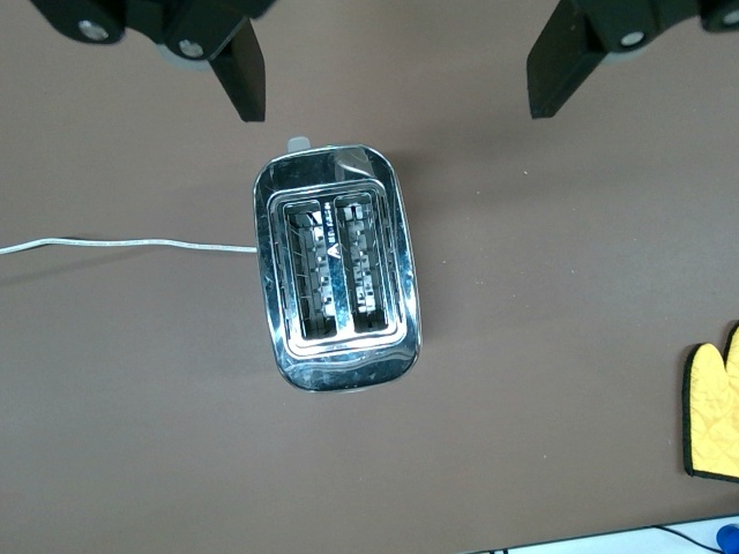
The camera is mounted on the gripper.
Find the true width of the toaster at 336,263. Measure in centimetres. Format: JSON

{"value_cm": 15.6}

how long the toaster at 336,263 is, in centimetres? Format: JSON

{"value_cm": 24.7}

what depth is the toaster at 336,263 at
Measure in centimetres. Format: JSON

{"value_cm": 44.9}

